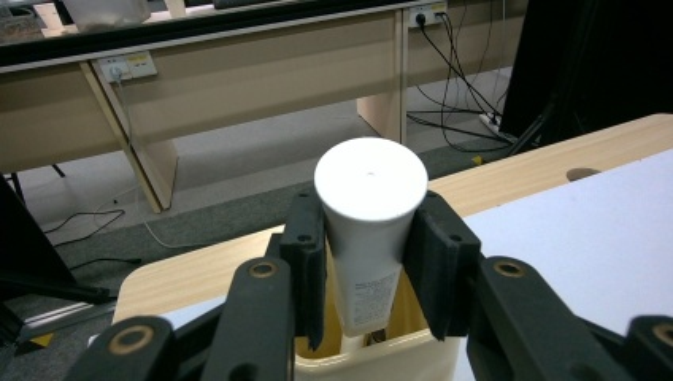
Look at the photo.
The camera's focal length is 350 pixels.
What does the white round cap measure across? Tell me briefly. Just about 29 millimeters.
What's the distance to the white round cap from the camera position? Tell me briefly. It's 91 millimeters away.
